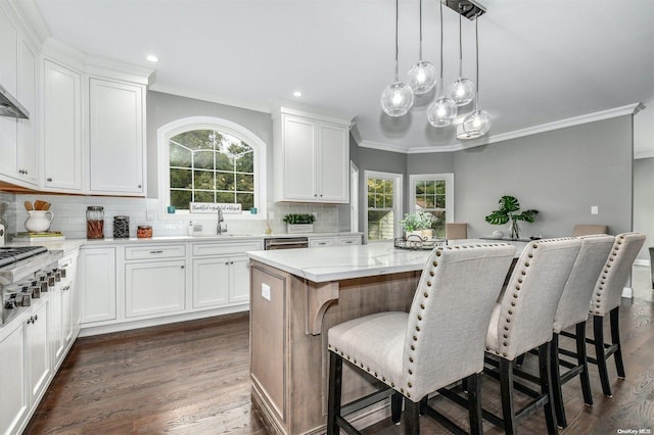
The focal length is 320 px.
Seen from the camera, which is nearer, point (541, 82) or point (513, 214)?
point (541, 82)

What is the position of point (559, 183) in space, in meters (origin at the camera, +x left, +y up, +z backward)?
(-3.69, 0.54, -5.07)

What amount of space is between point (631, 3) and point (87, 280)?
485 cm

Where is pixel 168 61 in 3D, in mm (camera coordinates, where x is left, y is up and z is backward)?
(1562, 1532, -3143)

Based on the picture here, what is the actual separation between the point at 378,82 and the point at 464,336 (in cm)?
312

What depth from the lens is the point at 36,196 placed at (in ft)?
10.2

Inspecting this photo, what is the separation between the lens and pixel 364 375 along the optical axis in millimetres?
1737

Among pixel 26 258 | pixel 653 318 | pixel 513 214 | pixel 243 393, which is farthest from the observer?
pixel 513 214

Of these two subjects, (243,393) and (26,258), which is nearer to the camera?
(26,258)

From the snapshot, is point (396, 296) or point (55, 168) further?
point (55, 168)

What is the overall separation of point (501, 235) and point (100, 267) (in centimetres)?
558

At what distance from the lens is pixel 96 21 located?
2.52 m

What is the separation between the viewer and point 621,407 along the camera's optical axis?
1910 millimetres

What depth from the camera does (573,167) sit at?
4.91 m

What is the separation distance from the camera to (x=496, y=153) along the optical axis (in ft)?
19.4

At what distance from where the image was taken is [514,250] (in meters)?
1.15

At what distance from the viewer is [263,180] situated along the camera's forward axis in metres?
4.40

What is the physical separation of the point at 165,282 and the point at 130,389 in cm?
126

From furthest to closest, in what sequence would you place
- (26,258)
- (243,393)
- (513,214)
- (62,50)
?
1. (513,214)
2. (62,50)
3. (243,393)
4. (26,258)

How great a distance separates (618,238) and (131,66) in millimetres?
4314

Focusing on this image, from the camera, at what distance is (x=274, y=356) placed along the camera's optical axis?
1.70m

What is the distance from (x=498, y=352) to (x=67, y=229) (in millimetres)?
3876

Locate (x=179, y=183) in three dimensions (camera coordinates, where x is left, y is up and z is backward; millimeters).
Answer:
(1808, 419, -3914)
